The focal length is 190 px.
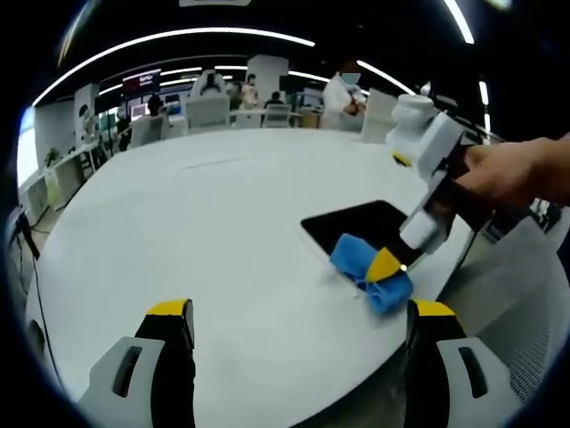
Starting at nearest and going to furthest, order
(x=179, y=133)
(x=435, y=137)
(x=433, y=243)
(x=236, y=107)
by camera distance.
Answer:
(x=435, y=137) → (x=433, y=243) → (x=179, y=133) → (x=236, y=107)

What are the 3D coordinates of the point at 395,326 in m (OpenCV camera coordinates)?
(0.111, 0.119, 0.161)

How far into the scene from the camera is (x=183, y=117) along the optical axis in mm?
1349

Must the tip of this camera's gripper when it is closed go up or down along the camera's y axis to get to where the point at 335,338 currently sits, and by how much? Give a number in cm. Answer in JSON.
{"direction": "down", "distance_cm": 6.6}

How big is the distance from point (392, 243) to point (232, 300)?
0.247m

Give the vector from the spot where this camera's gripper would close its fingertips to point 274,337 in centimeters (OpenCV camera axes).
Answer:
(-1.6, 6.1, 2.6)

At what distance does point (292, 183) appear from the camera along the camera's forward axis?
43.1cm

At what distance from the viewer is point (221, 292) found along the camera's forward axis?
0.605ft

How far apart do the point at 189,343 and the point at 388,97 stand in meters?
1.452

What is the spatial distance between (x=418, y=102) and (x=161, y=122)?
7.445ft

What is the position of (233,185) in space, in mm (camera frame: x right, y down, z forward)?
(-133, -70, 394)

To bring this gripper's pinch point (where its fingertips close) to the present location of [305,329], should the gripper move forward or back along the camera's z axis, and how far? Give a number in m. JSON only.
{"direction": "forward", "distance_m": 0.036}

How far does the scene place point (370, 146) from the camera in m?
1.029

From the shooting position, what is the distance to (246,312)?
0.555ft

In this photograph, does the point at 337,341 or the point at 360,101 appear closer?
the point at 337,341

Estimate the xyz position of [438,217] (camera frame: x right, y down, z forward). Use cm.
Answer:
(12.4, -0.1, 12.9)

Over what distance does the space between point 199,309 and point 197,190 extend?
0.281 meters

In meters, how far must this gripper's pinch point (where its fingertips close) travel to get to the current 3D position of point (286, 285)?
0.084

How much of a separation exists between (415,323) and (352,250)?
0.446 feet

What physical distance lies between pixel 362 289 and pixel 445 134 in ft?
0.613

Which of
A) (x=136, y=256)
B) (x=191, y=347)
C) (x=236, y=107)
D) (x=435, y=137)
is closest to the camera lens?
(x=191, y=347)

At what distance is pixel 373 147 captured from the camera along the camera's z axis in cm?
101.8

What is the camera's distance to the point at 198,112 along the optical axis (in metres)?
1.390

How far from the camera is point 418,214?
136 mm

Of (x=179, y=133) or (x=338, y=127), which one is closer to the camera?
(x=338, y=127)

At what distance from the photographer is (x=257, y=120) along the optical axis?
2770mm

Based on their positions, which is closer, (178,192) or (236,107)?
(178,192)
